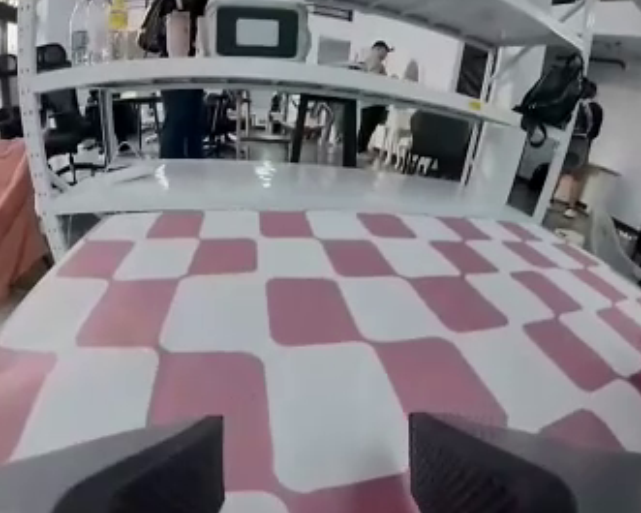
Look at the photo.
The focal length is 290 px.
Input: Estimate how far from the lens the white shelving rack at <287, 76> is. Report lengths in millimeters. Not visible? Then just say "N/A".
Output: 748 millimetres.
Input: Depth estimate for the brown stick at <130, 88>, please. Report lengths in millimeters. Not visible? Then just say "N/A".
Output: N/A
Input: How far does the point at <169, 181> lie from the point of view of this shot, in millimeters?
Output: 990 millimetres.
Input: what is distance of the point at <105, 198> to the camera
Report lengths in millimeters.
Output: 805 millimetres.
